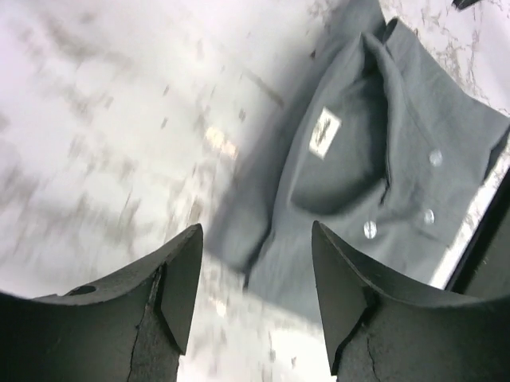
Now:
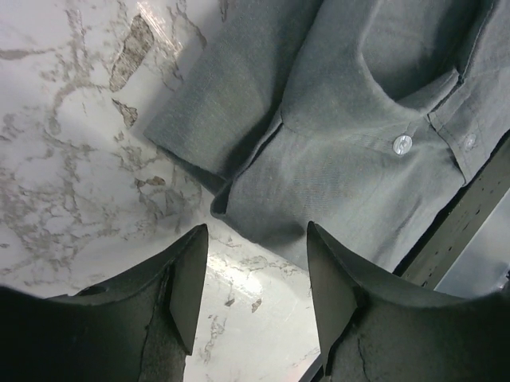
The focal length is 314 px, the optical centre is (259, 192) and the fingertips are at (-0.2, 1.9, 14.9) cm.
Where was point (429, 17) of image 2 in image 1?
[360, 153]
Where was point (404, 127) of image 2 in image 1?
[366, 216]
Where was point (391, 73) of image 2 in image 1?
[343, 190]
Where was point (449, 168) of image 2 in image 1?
[425, 239]
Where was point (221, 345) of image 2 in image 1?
out of view
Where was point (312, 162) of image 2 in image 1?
[302, 254]
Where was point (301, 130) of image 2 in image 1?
[288, 234]
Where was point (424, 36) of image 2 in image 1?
[361, 163]
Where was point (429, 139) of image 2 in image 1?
[392, 221]
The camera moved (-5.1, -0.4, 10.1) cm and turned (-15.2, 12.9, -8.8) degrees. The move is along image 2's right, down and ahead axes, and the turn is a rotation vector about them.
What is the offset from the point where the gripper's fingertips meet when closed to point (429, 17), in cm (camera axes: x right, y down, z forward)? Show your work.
In image 1: (360, 153)
Lens distortion: small
With the camera's turn undone = (360, 153) rotated by (15.2, -12.9, 8.8) degrees = (301, 79)
Parallax in x = 301 - 429 = -128 px
Pixels from centre = 301 - 259 = 42 px
Depth = (focal length * move right - pixels from centre * move ahead) / parallax = (314 * (-5.1) - 42 * 10.1) / (-128) = (-1601.4 - 424.2) / (-128) = -2025.6 / (-128) = 15.8 cm
Right of the camera: about 8.7 cm
Down from the camera: about -9.0 cm
Offset = (right, down, depth) - fingertips = (8.7, -9.0, 15.8) - (-0.2, 1.9, 14.9) = (8.9, -10.9, 0.9) cm
Would closing now pinch that exact spot? no
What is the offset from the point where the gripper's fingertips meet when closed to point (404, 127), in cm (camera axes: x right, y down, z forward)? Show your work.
In image 1: (366, 216)
Lens distortion: small
With the camera's turn undone = (366, 216) rotated by (15.2, -12.9, 8.8) degrees = (294, 143)
Parallax in x = 294 - 404 = -110 px
Pixels from centre = 294 - 259 = 35 px
Depth = (focal length * move right - pixels from centre * move ahead) / parallax = (314 * (-5.1) - 35 * 10.1) / (-110) = (-1601.4 - 353.5) / (-110) = -1954.9 / (-110) = 17.8 cm
Right of the camera = (x - centre x) * depth / focal length = (404 - 259) * 17.8 / 314 = 8.2 cm
Down from the camera = (y - centre y) * depth / focal length = (127 - 192) * 17.8 / 314 = -3.7 cm
Offset = (right, down, depth) - fingertips = (8.2, -3.7, 17.8) - (-0.2, 1.9, 14.9) = (8.4, -5.6, 2.9) cm
Would closing now pinch that exact spot? no
